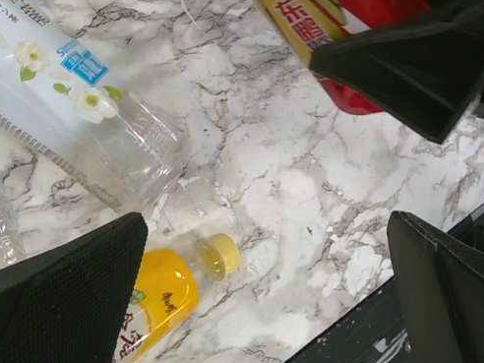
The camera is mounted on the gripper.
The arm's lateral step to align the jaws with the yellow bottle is 0.059 metres left.
